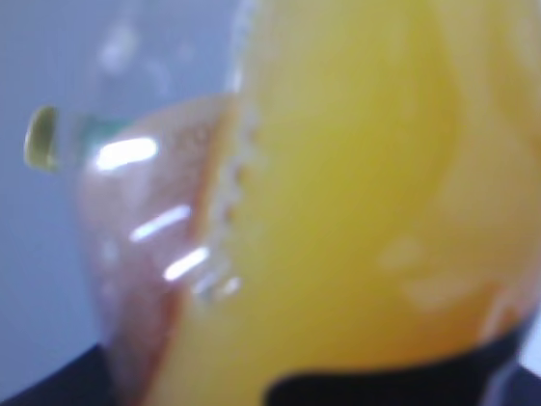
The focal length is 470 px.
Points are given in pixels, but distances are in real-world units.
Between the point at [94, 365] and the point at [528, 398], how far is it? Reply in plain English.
The distance separating the point at [528, 398] and the point at [94, 365] is roughly 2.7 in.
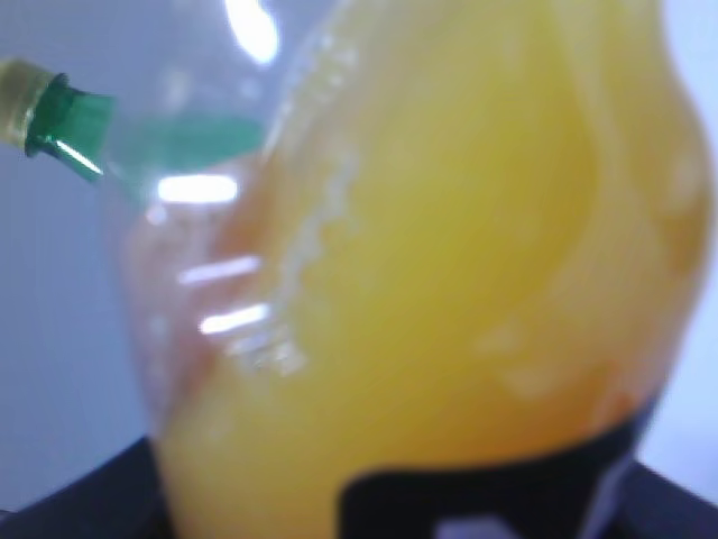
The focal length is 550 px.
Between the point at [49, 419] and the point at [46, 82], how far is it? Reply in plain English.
The distance separating the point at [46, 82] and the point at [49, 419] is roughly 9.0 in.
